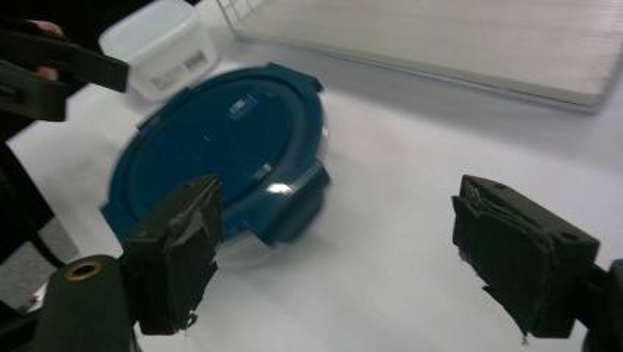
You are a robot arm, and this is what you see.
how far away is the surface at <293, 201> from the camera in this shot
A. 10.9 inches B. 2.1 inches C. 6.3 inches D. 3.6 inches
C.
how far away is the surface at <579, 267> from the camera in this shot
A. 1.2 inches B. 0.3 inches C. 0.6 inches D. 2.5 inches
D.
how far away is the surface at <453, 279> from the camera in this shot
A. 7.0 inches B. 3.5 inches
A.
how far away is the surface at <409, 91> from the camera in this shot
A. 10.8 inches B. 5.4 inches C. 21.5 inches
A.
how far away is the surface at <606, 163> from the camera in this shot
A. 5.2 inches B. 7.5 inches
B.
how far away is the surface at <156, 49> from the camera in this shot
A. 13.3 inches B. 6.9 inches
A.
